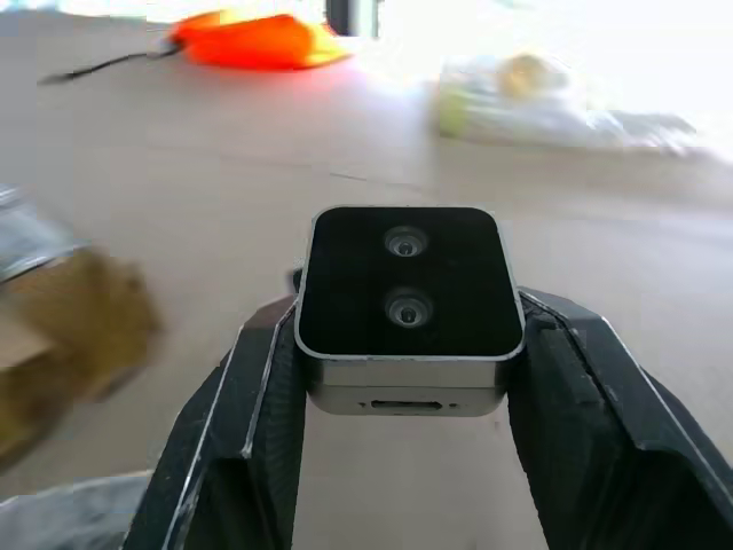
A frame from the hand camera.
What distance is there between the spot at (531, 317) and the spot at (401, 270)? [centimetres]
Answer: 2.6 cm
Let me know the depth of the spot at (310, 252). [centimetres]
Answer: 9.3 cm
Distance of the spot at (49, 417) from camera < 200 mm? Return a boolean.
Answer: true
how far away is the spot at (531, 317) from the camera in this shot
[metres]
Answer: 0.081 m
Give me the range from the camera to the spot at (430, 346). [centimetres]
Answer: 7.7 cm
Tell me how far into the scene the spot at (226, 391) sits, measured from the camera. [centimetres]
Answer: 6.5 cm
